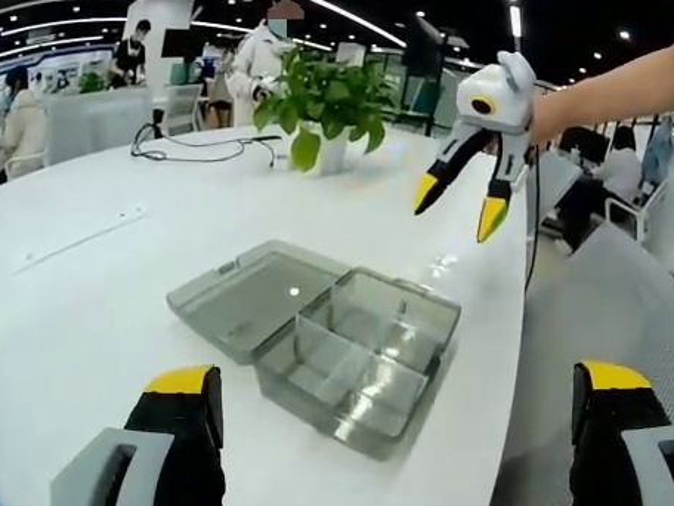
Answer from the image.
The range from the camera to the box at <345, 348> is 22.6 cm.
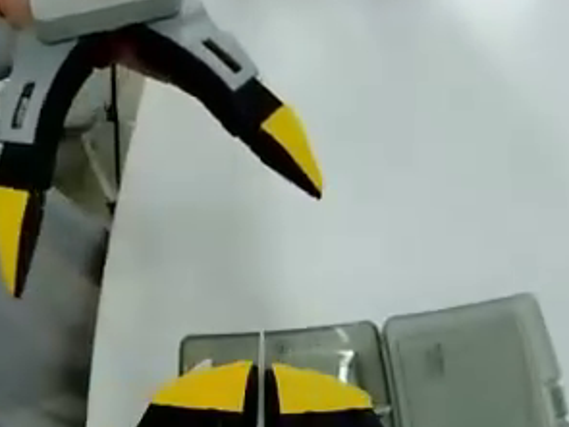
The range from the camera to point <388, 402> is 20.4 cm.
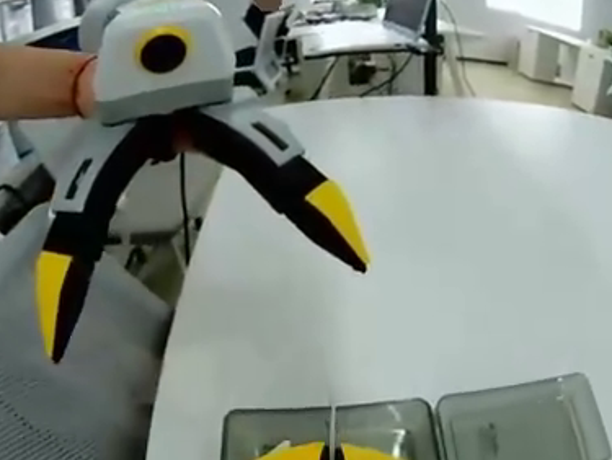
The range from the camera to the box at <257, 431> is 17.0 cm.
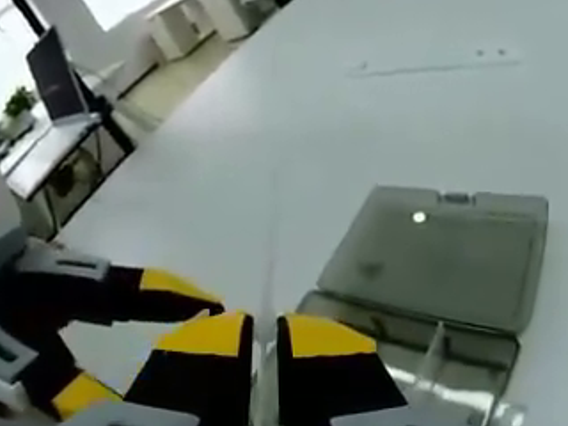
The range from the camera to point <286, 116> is 57.9 cm.
